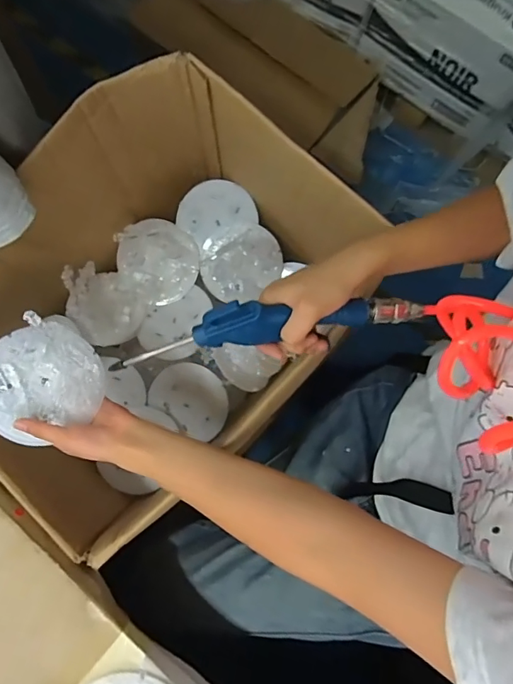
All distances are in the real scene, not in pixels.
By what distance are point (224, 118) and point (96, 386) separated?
1.189 ft

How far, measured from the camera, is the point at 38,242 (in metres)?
0.64

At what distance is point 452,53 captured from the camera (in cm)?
109.5

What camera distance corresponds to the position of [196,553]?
2.000ft

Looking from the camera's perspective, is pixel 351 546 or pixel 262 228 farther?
pixel 262 228

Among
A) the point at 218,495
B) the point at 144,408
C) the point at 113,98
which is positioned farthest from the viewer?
the point at 144,408

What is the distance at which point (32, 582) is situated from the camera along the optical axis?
435 millimetres

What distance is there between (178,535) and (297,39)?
1.19 meters

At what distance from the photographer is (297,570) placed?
362mm

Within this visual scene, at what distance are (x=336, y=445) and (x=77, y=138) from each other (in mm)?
501

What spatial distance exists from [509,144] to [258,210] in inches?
32.58

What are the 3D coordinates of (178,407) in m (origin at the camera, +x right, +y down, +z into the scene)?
(-0.127, 0.105, 0.749)

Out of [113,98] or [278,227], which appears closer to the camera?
[113,98]

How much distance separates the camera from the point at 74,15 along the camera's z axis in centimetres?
144.2

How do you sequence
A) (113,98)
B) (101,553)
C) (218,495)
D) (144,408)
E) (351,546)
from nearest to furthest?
1. (351,546)
2. (218,495)
3. (101,553)
4. (113,98)
5. (144,408)

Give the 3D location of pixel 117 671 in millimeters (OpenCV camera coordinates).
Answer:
(-127, 300, 420)

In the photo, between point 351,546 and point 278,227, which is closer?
point 351,546

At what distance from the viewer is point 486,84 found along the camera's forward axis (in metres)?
1.10

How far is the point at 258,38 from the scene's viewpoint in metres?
1.20

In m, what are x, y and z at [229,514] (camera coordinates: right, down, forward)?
(-0.024, 0.147, 0.400)

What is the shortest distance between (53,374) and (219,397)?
313 mm

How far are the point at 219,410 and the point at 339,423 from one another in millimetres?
203

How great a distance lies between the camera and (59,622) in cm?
43.3
